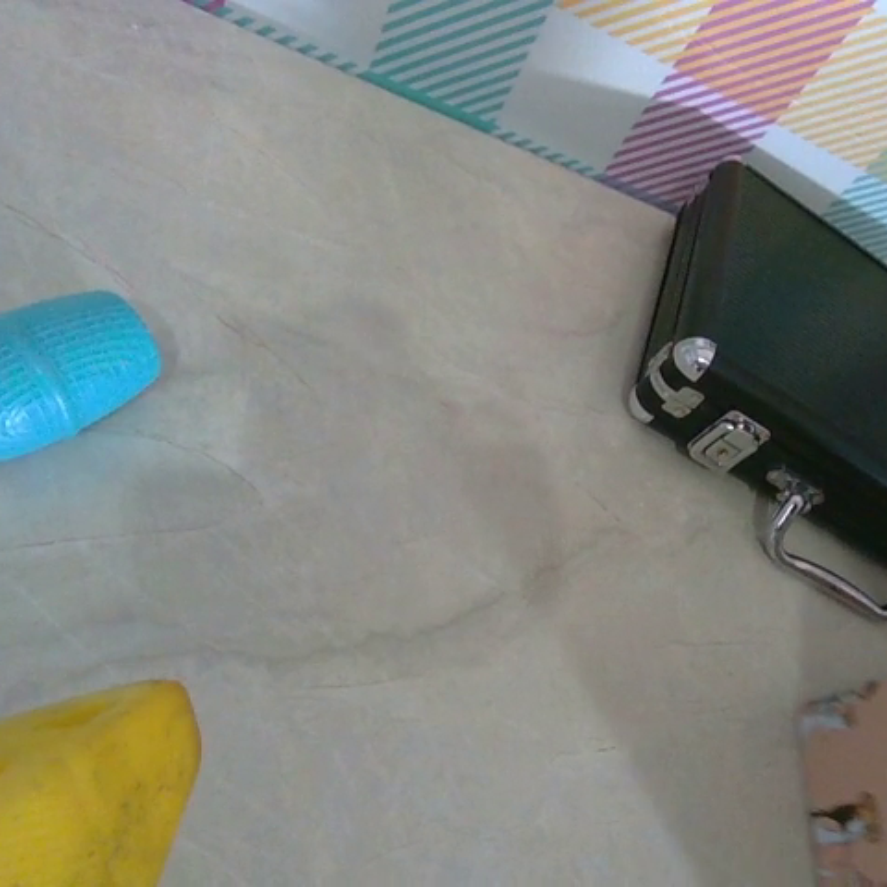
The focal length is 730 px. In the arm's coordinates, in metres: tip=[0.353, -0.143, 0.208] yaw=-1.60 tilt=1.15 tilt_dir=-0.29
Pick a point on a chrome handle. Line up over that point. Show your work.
Chrome handle: pixel (838, 584)
Going straight down, the gripper lands at: (264, 865)
Gap right in the image: about 0.272 m
Gap up in the image: about 0.145 m
Image right, in the arm's axes = (cos(yaw), sin(yaw)) = (cos(-1.60), sin(-1.60)) = (-0.029, -1.000)
Image up, in the arm's axes = (-sin(yaw), cos(yaw)) = (1.000, -0.029)
Move = gap right * image right + gap up * image up = 0.272 * (-0.029, -1.000) + 0.145 * (1.000, -0.029) = (0.137, -0.276) m
Goal = tip + move = (0.353, -0.143) + (0.137, -0.276) = (0.490, -0.419) m
Distance to move = sqrt(0.137^2 + (-0.276)^2) = 0.308 m
Lined up to begin with (within 0.02 m)? 0.308 >= 0.02, so no
